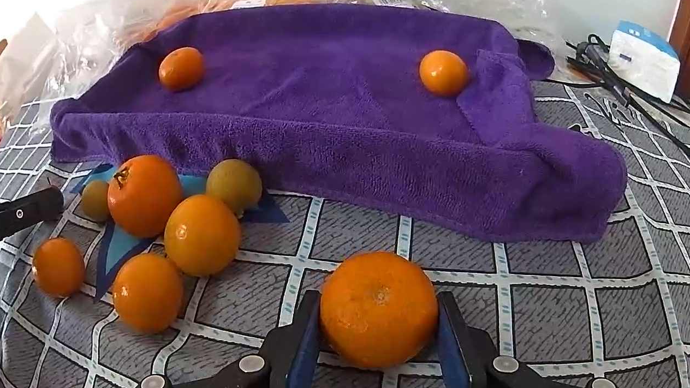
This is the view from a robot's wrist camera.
[request] I'm curious how wide the large orange mandarin at (379,310) is. In metres, please. Roughly is fine.
[reply] 0.04 metres
[request] If you stretched a string from the purple fleece towel at (316,95) straight to the large orange mandarin at (379,310), how long would it be, in metres? Roughly is fine.
[reply] 0.17 metres
[request] Is the large orange mandarin at (379,310) or the purple fleece towel at (316,95) the nearer one?
[reply] The large orange mandarin
